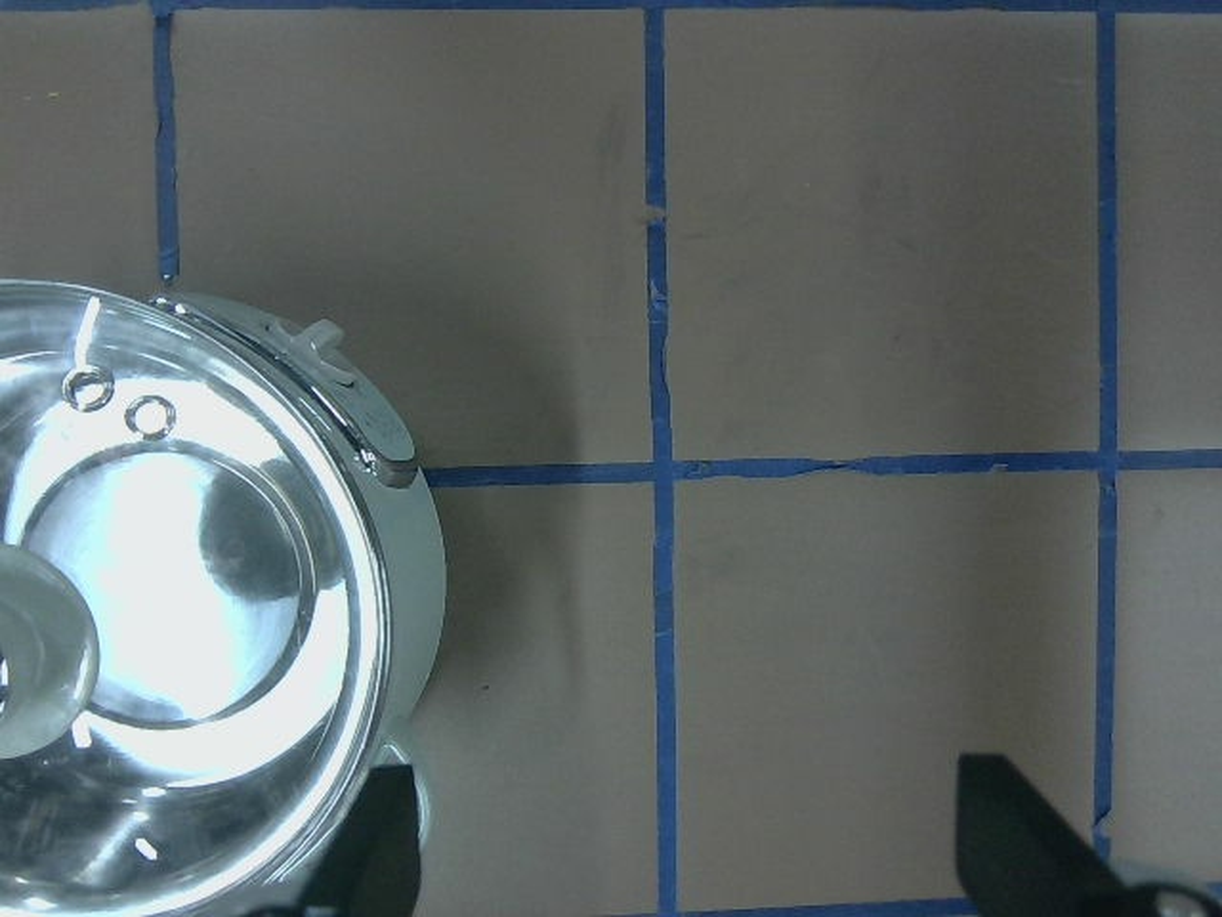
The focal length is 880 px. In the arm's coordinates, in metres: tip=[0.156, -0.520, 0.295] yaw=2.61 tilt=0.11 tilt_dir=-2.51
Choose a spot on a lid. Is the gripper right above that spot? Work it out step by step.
Lid: at (172, 476)
Going straight down, the gripper lands at: (615, 579)
Offset right in the picture ≈ -0.202 m
Offset up in the picture ≈ 0.056 m
Picture right, in the arm's axes = (cos(yaw), sin(yaw)) = (cos(2.61), sin(2.61)) = (-0.862, 0.507)
Picture up, in the arm's axes = (-sin(yaw), cos(yaw)) = (-0.507, -0.862)
Move = offset right × picture right + offset up × picture up = -0.202 × (-0.862, 0.507) + 0.056 × (-0.507, -0.862) = (0.146, -0.151) m
Target = tip + move = (0.156, -0.520) + (0.146, -0.151) = (0.302, -0.671) m
Distance to move = √(0.146² + (-0.151)²) = 0.210 m
Lined up (within 0.02 m)? 0.210 ≥ 0.02, so no
